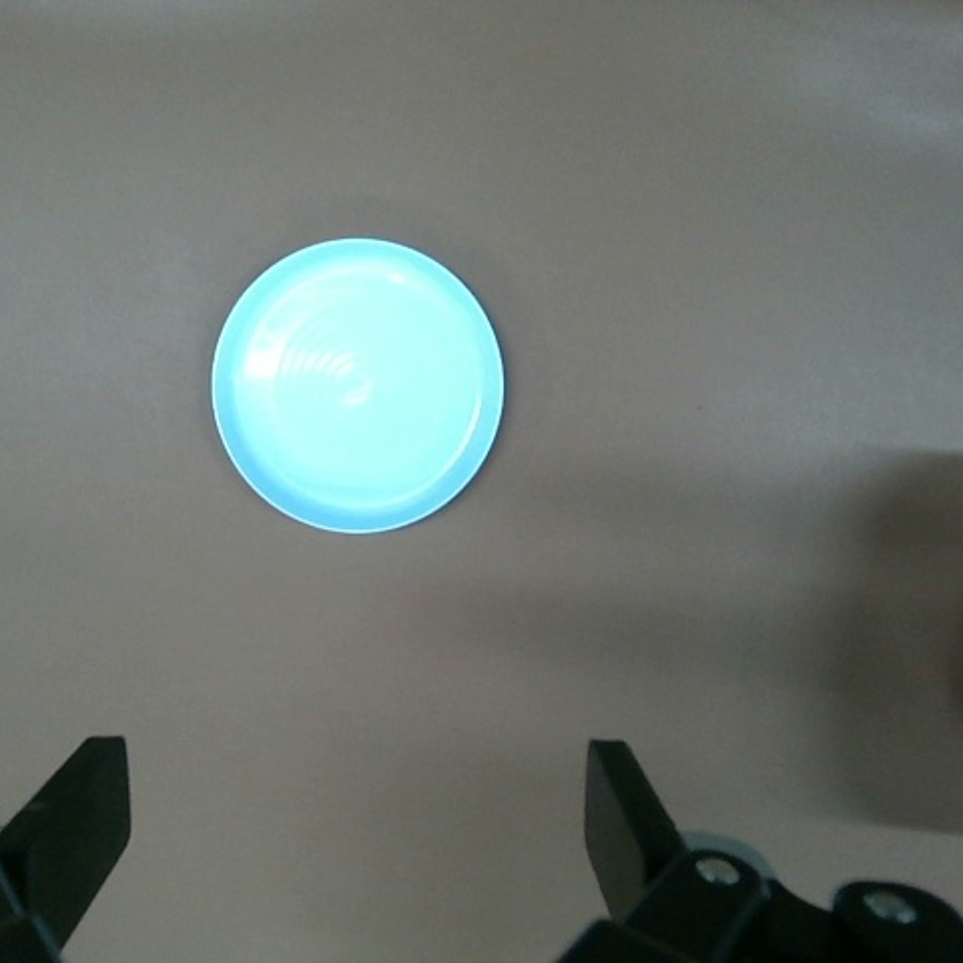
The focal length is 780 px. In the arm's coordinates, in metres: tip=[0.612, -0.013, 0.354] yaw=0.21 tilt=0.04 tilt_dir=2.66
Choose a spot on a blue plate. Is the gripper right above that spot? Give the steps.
Blue plate: pixel (356, 370)
Spot straight below the gripper: (406, 548)
Gap right in the picture ≈ -0.030 m
Gap up in the picture ≈ 0.118 m
Picture right, in the arm's axes = (cos(yaw), sin(yaw)) = (cos(0.21), sin(0.21)) = (0.978, 0.208)
Picture up, in the arm's axes = (-sin(yaw), cos(yaw)) = (-0.208, 0.978)
Move = gap right * picture right + gap up * picture up = -0.030 * (0.978, 0.208) + 0.118 * (-0.208, 0.978) = (-0.054, 0.109) m
Goal = tip + move = (0.612, -0.013) + (-0.054, 0.109) = (0.558, 0.096) m
Distance to move = sqrt((-0.054)^2 + 0.109^2) = 0.122 m
Lined up (within 0.02 m)? 0.122 >= 0.02, so no
